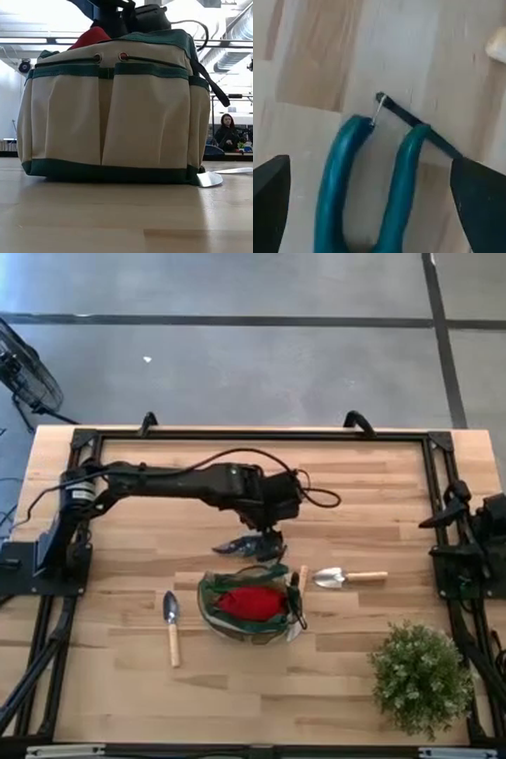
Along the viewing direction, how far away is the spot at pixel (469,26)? 7.7 in.
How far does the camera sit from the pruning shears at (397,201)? 7.0 in.
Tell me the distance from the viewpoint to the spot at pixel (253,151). 7.2 in.
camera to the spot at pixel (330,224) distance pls 6.9 in.
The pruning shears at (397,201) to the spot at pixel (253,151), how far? 3.3 in.
